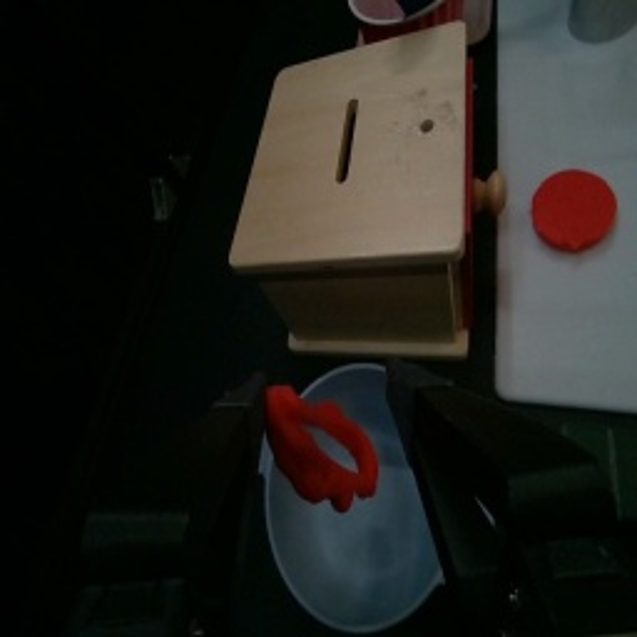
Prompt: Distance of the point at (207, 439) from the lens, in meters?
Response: 0.095m

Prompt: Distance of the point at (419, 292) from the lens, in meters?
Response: 0.249m

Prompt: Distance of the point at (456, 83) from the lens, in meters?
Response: 0.254m

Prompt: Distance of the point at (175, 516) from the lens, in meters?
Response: 0.071m

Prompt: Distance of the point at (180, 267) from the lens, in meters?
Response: 0.445m

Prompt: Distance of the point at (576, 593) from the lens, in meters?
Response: 0.065m

